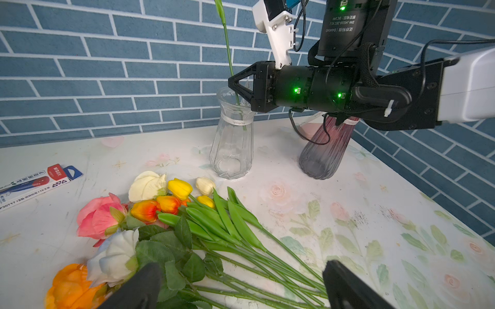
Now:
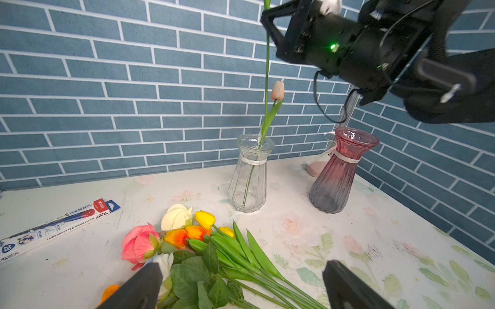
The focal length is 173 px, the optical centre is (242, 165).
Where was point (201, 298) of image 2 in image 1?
[171, 278]
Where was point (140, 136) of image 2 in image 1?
[100, 87]
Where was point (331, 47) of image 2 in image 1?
moved
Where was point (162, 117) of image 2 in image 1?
[124, 62]
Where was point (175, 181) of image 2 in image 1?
[149, 143]
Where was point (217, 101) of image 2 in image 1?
[195, 42]
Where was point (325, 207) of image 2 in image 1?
[315, 173]
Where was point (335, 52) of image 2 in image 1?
moved
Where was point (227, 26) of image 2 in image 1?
out of view
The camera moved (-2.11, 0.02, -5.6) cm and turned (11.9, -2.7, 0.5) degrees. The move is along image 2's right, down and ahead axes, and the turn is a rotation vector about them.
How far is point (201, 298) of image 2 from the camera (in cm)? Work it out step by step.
In image 1: (171, 278)
Lens distortion: small, but non-square pixels can throw off triangulation
Estimated depth ≈ 24.2 cm
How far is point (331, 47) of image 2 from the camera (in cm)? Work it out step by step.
In image 1: it moved, so can't triangulate
Estimated depth ≈ 20.2 cm
